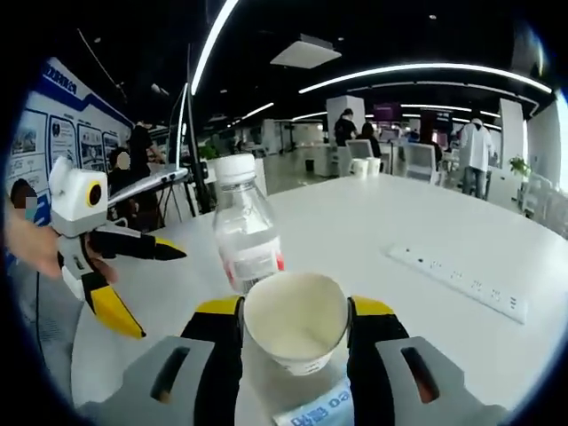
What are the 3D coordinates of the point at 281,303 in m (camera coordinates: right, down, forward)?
(-0.007, 0.054, 0.106)

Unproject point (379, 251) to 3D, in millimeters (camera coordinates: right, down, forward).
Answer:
(147, 61, 293)

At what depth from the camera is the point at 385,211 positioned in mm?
441

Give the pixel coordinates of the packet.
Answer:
(315, 415)

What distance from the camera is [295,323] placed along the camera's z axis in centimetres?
9.5

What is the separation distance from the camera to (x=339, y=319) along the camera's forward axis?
93 millimetres

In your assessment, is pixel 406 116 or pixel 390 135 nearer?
pixel 390 135

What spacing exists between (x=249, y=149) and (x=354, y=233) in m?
5.040

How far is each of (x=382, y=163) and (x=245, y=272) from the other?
3055 mm

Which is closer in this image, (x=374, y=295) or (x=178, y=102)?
(x=374, y=295)

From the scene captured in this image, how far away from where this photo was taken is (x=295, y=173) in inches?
189.45

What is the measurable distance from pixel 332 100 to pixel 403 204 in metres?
5.369

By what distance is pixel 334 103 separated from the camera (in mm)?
4629

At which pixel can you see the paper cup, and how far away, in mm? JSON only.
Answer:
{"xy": [296, 321], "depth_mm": 96}

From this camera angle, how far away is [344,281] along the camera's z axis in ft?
0.787

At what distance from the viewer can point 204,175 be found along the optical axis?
59.1cm

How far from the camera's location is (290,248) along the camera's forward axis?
332mm

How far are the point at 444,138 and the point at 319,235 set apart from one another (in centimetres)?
316.8

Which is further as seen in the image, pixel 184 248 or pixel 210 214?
pixel 210 214
